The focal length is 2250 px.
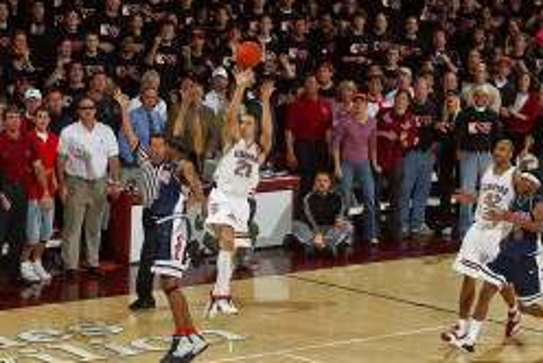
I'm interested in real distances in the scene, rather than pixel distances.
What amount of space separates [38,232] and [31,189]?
0.54m

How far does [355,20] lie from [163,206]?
8109 millimetres

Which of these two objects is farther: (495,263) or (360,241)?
(360,241)

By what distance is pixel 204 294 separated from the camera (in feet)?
77.2

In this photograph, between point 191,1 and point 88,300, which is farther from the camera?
point 191,1

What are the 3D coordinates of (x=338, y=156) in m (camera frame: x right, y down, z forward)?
(0.77, -0.29, 25.90)

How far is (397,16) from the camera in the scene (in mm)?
29150

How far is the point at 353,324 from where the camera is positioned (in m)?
22.3

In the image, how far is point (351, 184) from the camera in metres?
26.1

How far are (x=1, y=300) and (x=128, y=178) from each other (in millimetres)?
2647

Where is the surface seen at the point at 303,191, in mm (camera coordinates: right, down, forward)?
(367, 114, 26051)

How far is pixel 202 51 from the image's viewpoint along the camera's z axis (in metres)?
26.4

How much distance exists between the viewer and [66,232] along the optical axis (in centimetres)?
2416

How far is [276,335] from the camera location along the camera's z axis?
21801 millimetres

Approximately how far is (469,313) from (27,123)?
5440 mm

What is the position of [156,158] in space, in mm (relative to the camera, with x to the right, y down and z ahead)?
(-1052, -210, 20586)

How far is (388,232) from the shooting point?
26.7 m

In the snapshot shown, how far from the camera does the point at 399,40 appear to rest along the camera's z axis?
28.6 m

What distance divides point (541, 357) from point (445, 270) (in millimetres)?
3974

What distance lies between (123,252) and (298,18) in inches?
180

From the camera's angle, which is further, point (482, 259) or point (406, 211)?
point (406, 211)
